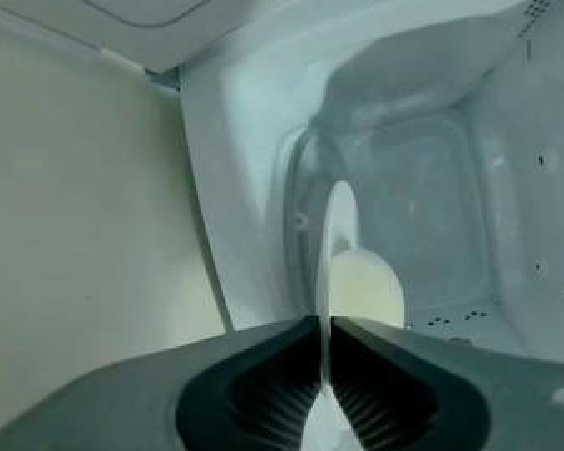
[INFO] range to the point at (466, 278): 29.6 cm
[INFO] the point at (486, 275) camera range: 28.0 cm
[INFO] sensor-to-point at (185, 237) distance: 14.0 cm
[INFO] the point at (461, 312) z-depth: 29.0 cm
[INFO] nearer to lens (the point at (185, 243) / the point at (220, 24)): the point at (220, 24)
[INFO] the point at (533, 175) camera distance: 15.6 cm
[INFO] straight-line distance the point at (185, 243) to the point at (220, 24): 11.0 cm
